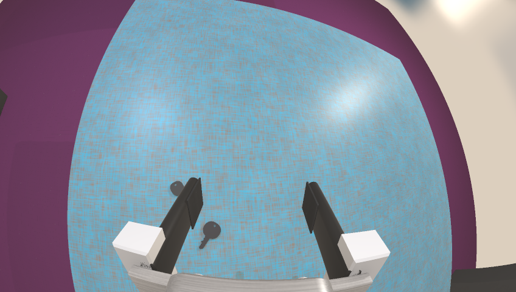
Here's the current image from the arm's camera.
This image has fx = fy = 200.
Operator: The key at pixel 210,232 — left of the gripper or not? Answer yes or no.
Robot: Yes
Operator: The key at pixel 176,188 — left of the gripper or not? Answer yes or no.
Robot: Yes
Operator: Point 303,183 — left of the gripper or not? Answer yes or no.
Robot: No
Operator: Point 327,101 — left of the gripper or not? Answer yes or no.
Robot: No
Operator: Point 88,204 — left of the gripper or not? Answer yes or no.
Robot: Yes
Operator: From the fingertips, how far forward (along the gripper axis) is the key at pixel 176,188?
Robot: 5.2in
